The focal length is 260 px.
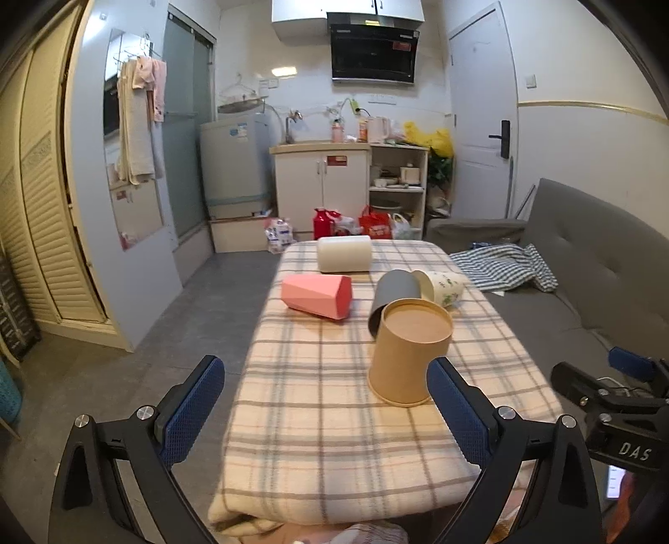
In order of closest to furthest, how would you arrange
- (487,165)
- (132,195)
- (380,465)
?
(380,465), (132,195), (487,165)

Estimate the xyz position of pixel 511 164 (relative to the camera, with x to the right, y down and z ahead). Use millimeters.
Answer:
(1001, -660, 991)

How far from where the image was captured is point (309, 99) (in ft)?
5.949

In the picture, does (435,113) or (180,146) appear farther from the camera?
(435,113)

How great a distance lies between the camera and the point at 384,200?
2038mm

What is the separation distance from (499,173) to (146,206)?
83.24 inches

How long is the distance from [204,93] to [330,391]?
7.893 ft

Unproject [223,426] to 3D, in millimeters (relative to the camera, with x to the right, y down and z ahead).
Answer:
(-328, 450, 698)

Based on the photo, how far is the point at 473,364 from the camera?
282 mm

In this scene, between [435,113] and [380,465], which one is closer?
[380,465]

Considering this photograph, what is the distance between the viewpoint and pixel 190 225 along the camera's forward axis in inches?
64.98

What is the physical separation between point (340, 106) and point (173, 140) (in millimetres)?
1413

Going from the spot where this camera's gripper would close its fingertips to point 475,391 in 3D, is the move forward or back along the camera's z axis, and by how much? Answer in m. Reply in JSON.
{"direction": "back", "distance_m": 0.055}

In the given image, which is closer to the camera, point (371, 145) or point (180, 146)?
point (180, 146)

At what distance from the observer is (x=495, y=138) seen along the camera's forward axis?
119.9 centimetres

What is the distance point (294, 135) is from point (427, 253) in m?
1.947

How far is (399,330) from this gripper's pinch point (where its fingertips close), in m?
0.122

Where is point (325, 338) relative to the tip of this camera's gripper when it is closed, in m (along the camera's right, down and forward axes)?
(0.000, 0.035, 0.214)

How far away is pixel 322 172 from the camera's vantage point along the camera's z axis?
1.790 meters

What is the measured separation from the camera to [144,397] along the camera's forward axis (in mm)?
754

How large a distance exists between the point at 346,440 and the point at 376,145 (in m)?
1.966

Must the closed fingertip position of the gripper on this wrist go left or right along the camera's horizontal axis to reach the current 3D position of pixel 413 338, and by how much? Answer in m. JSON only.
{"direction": "right", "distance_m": 0.080}

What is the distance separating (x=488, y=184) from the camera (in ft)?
4.625

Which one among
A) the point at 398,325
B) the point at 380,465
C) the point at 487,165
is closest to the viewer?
the point at 380,465

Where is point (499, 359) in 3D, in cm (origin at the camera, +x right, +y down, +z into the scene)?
(23.8, 9.9, 28.3)

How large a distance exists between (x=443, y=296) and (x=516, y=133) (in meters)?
1.447

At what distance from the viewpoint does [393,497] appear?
0.154 meters
